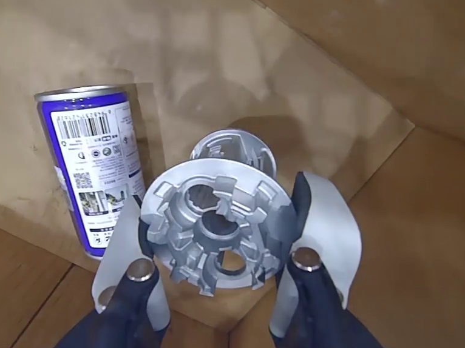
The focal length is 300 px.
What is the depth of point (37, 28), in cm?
16.1
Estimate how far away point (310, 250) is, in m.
0.087
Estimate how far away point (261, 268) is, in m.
0.108
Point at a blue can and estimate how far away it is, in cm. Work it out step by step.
Position in the image: (87, 123)
Edge pixels: (58, 178), (138, 155)
Size in the image = sqrt((138 - 58)^2 + (178 - 155)^2) = 83 px
Actual size ≈ 4.4 cm
Depth = focal length * actual size / size in the image = 300 * 4.4 / 83 = 15.9 cm
